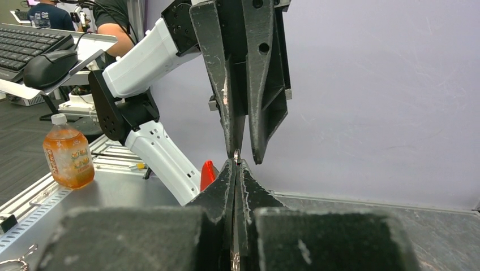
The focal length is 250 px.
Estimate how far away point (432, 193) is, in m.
0.731
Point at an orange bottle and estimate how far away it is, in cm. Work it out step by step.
Position in the image: (65, 143)
Edge pixels: (55, 115), (79, 188)
Size in the image = √((79 - 55)² + (188 - 115)²) = 77 px
Actual size ≈ 20.2 cm
Depth = focal length × actual size / size in the image = 250 × 20.2 / 77 = 65.6 cm
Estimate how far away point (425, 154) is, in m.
0.682
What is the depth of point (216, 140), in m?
0.726
